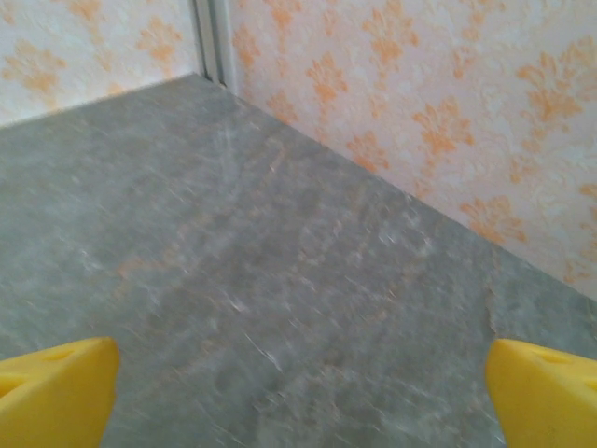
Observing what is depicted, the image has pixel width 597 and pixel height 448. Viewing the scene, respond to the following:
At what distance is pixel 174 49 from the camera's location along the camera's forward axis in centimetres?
47.2

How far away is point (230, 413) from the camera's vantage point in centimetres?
17.3

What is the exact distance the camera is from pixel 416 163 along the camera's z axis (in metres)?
0.348

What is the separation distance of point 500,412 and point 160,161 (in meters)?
0.312

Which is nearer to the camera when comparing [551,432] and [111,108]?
[551,432]

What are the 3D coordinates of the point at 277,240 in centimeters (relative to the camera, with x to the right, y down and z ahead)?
(-1.7, 1.4, 25.8)

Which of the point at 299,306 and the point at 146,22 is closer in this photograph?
the point at 299,306

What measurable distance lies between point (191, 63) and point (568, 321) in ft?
1.643

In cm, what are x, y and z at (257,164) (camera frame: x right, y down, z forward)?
(-4.0, -5.0, 32.6)

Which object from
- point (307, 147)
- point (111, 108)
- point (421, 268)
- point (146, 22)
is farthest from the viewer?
point (146, 22)

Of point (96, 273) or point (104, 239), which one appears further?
point (104, 239)

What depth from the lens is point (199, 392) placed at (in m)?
0.180

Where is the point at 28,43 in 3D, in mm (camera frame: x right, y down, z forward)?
(-279, -181, 368)

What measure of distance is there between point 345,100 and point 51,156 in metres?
0.284

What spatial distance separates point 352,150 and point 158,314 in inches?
10.77

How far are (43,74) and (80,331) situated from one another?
326 mm

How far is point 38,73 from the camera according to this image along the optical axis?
38.6cm

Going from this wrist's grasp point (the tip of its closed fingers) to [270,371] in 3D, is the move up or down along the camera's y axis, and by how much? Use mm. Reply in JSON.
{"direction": "down", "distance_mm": 43}

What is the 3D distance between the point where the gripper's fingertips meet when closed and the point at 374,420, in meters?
0.105

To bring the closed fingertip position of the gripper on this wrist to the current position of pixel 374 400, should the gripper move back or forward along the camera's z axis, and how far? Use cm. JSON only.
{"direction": "forward", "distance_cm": 8.6}

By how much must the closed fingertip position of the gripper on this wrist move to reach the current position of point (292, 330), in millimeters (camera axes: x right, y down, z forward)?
(-6, 27, 113)

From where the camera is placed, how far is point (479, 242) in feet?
0.858

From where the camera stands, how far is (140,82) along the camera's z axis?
46.3 centimetres

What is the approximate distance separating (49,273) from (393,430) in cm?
22.4

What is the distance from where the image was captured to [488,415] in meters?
0.177

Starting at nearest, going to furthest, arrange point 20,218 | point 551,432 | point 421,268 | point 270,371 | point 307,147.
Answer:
point 551,432, point 270,371, point 421,268, point 20,218, point 307,147

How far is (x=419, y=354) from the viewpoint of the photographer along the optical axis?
0.198 m
